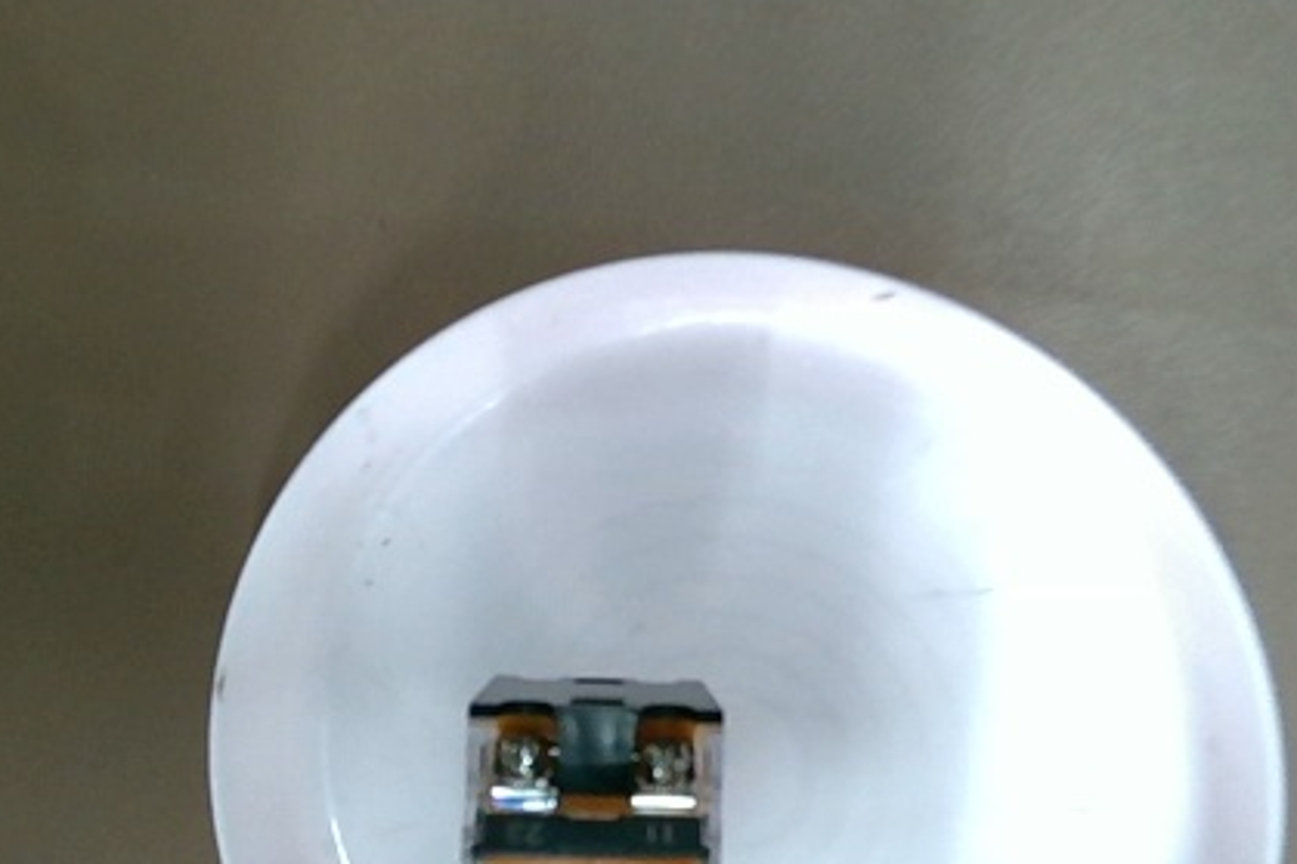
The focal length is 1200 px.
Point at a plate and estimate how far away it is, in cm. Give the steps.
Position in the image: (790, 484)
Endpoints: (237, 589), (1277, 729)
Size in pixels = √((1277 - 237)² + (729 - 589)²) = 1049 px
Real size ≈ 17.9 cm
Distance from the camera = focal length × real size / size in pixels = 1200 × 17.9 / 1049 = 20.5 cm
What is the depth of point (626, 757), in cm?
14.2
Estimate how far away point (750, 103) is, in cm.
20.9
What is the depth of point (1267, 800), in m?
0.191
